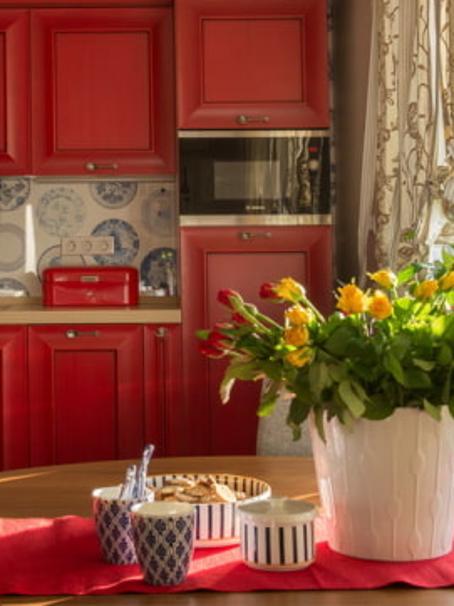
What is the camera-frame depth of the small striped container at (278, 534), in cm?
122.9
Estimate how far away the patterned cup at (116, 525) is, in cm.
125.5
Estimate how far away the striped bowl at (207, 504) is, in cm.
135.2
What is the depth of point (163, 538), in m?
1.18
